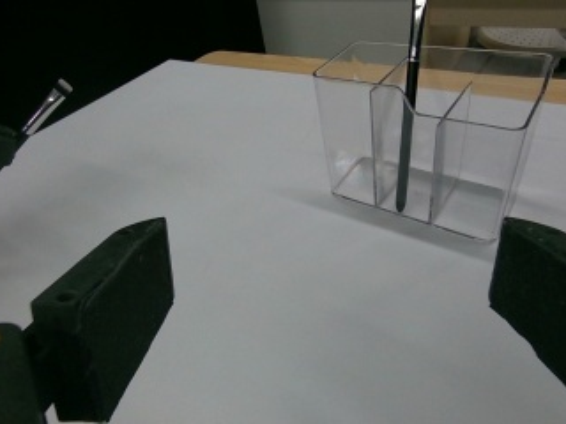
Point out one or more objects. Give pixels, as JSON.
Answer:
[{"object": "clear organizer", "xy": [489, 166]}]

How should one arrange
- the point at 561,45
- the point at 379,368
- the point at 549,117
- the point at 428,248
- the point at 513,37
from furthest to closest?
the point at 513,37 → the point at 561,45 → the point at 549,117 → the point at 428,248 → the point at 379,368

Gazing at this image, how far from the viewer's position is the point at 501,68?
0.228 m

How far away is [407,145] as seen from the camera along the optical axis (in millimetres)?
232

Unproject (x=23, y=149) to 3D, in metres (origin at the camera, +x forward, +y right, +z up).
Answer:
(0.492, -0.326, 0.079)

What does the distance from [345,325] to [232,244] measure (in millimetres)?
109

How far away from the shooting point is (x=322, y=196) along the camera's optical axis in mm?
310

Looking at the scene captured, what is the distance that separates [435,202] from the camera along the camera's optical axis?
24.9 centimetres

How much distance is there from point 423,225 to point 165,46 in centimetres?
150.4

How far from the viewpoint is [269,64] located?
23.89 inches

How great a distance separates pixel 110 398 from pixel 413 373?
0.540 ft

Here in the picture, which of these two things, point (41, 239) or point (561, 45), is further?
point (561, 45)

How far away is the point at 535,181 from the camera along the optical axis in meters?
0.276

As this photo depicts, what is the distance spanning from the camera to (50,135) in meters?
0.511

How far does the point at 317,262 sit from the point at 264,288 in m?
0.040

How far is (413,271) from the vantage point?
0.239m

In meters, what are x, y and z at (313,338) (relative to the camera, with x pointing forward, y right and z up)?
(0.219, 0.018, -0.072)

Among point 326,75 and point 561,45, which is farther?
point 561,45
